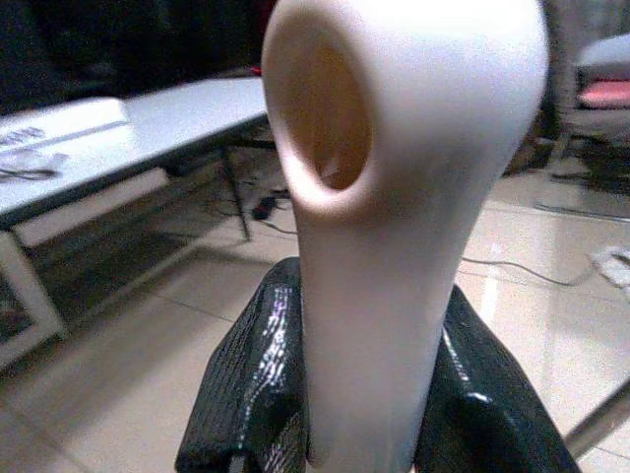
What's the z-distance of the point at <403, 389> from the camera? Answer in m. 0.061 m
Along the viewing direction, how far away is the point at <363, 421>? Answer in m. 0.063 m
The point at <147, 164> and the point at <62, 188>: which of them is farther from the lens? The point at <147, 164>
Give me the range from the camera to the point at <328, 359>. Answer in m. 0.063 m
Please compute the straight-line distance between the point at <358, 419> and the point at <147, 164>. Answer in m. 0.676 m
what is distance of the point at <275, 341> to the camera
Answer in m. 0.060 m
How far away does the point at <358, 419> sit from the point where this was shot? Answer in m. 0.063 m
